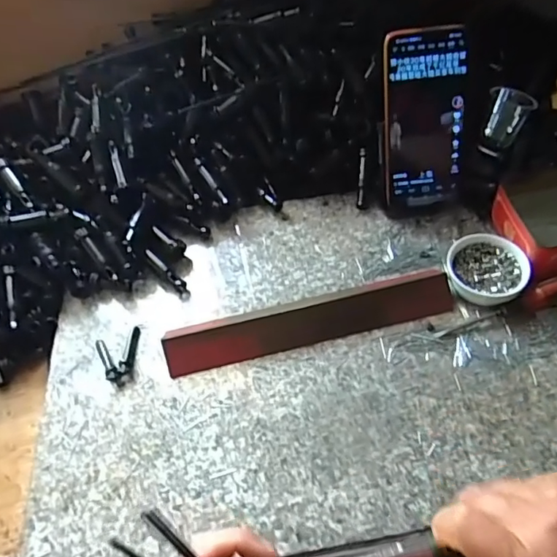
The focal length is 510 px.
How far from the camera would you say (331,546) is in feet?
1.18

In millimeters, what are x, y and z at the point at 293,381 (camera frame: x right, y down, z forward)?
(13, 88, 441)

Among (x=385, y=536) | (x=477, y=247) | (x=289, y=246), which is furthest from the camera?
(x=289, y=246)

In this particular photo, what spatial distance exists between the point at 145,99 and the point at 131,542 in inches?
17.61

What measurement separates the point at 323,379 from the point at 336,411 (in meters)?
0.03

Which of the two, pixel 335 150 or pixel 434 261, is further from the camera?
pixel 335 150

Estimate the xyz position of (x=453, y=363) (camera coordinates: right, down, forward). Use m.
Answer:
(0.152, 0.073, 0.434)

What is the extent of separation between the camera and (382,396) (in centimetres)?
42.3

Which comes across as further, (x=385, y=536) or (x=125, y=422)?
(x=125, y=422)

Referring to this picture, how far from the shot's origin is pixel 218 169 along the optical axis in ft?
1.85

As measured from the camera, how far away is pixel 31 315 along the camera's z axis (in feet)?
1.66

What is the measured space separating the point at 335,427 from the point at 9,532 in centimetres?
27.0

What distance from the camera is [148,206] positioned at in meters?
0.54

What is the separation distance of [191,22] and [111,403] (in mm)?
450

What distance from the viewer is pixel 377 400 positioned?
16.57 inches

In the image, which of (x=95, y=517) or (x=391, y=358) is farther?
(x=391, y=358)

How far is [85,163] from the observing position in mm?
566

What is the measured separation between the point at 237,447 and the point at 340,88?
0.39m

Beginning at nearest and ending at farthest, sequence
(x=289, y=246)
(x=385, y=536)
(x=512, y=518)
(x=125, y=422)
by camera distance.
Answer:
(x=512, y=518) → (x=385, y=536) → (x=125, y=422) → (x=289, y=246)

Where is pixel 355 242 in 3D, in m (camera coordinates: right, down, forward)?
(0.082, -0.037, 0.532)

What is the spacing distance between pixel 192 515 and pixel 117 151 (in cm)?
37.1

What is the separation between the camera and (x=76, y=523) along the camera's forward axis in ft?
1.28

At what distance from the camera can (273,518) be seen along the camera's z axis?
14.77 inches
